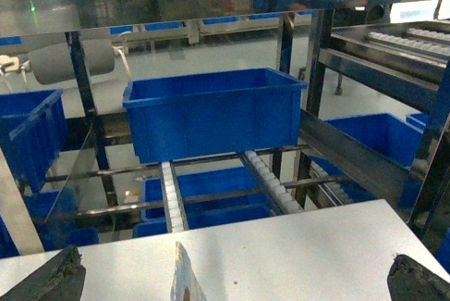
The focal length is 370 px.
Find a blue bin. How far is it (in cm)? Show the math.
Location: (249, 118)
Endpoints: (129, 122), (299, 105)
Apparent span = √((299 - 129)² + (122 - 105)²) = 171 px
Real span ≈ 44.2 cm
Depth = focal length × real span / apparent span = 370 × 44.2 / 171 = 95.6 cm
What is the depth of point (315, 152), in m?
1.056
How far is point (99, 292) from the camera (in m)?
0.493
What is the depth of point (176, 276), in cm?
31.6
